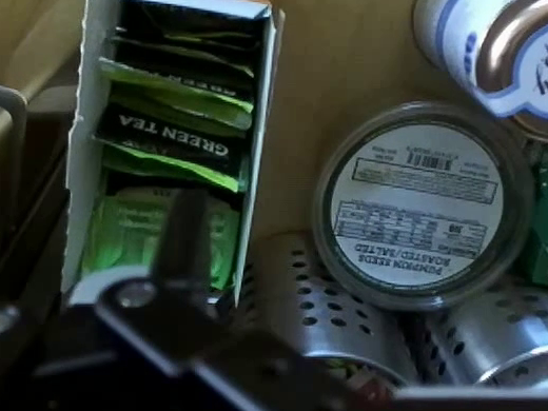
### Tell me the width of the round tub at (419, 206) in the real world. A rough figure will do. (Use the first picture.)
118 millimetres

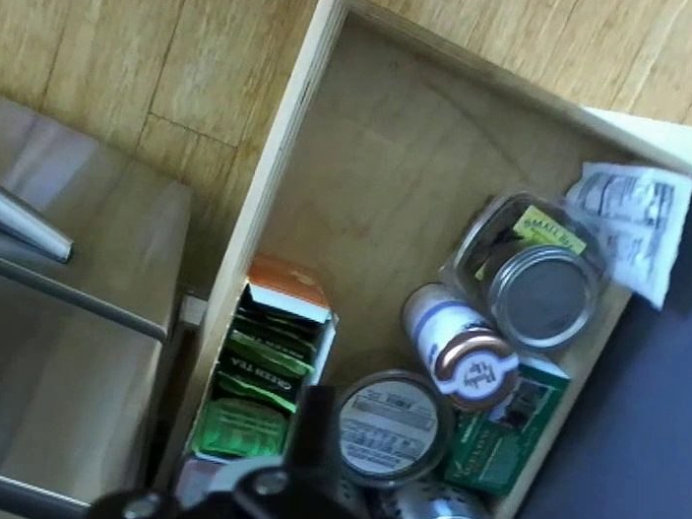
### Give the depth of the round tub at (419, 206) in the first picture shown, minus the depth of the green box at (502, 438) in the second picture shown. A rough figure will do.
-248 millimetres

